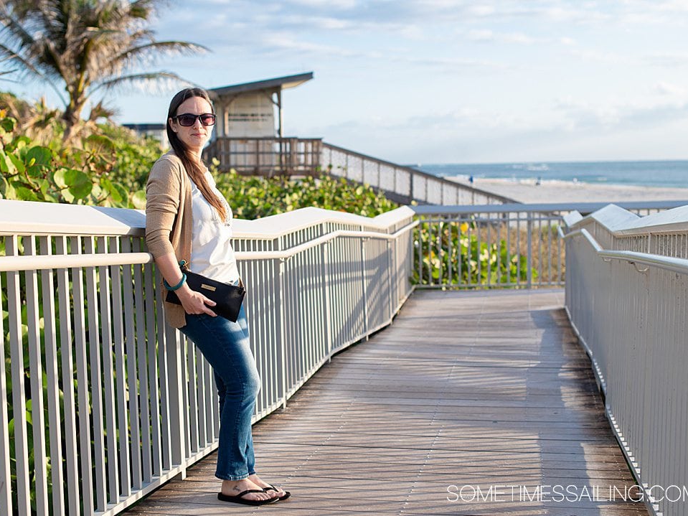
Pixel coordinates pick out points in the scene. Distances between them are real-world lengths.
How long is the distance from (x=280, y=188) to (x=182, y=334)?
8.71 meters

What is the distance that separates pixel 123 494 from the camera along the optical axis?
3.56 meters

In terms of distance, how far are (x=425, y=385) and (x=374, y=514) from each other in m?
2.52

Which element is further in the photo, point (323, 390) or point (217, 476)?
point (323, 390)

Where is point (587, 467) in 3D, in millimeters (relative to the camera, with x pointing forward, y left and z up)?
(4326, -1186, -1019)

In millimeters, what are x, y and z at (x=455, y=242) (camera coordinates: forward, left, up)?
(12843, -1610, 218)

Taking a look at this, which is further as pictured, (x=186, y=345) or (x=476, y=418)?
(x=476, y=418)

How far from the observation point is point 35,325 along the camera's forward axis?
9.48 feet

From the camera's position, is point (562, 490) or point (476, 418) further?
point (476, 418)

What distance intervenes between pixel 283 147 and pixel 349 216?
18865 mm

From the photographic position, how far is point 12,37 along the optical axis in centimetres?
2240

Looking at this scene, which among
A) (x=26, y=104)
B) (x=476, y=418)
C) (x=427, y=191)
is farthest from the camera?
(x=427, y=191)

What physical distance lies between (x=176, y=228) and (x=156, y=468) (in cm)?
110

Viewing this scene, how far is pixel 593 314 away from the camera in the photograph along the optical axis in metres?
6.34

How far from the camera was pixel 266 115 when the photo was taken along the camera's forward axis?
98.8 ft

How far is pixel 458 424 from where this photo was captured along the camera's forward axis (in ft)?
16.9

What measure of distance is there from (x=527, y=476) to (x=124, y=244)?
2.15 m

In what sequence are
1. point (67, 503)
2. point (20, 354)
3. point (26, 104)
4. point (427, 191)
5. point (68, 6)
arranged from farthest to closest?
point (427, 191)
point (68, 6)
point (26, 104)
point (67, 503)
point (20, 354)

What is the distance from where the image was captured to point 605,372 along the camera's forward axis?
5.48m

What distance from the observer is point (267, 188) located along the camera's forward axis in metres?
13.2

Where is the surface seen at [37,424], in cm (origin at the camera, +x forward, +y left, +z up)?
(295, 103, -56)

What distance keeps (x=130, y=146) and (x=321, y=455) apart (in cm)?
1445

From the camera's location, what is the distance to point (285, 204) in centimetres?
1124
